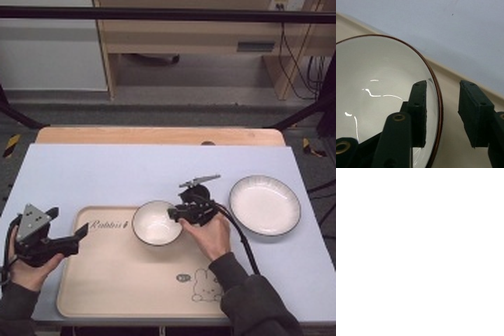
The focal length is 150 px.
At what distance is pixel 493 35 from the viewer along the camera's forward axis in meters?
0.154

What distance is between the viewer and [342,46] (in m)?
0.100

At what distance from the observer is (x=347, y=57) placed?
0.104 metres

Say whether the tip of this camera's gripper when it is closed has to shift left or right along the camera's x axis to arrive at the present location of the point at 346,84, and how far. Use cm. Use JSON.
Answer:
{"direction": "left", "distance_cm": 6.9}

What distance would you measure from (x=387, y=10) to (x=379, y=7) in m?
0.018

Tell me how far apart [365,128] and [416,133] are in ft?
0.247

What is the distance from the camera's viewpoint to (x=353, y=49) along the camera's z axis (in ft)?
0.333

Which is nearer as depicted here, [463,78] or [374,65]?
[374,65]

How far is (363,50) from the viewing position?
0.102 meters

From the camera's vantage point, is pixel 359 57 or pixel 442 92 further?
pixel 442 92

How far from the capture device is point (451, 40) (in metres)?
0.165

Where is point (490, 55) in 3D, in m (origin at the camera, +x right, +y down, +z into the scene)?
(0.070, -0.028, 0.146)

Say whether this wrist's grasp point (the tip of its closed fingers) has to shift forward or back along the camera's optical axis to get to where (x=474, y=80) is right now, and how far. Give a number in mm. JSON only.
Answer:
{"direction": "forward", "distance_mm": 25}

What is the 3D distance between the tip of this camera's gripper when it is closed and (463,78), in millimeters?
36

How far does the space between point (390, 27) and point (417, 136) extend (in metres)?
0.169

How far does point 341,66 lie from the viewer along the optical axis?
10.6 centimetres

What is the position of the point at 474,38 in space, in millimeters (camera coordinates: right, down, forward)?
(58, -49, 159)

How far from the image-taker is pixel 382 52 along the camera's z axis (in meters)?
0.101

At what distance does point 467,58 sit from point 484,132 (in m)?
0.098

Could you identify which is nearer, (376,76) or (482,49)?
(376,76)

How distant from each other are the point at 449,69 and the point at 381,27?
117 mm

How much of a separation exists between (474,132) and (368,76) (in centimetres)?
8.3

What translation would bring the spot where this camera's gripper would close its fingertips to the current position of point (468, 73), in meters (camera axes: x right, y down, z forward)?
(0.030, -0.018, 0.032)

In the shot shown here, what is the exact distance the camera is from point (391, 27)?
0.198 m

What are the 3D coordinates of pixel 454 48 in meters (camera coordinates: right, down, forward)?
(0.037, -0.038, 0.160)

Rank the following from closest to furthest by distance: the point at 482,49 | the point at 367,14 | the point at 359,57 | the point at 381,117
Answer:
the point at 359,57 → the point at 381,117 → the point at 482,49 → the point at 367,14

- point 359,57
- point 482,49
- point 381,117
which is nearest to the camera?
point 359,57
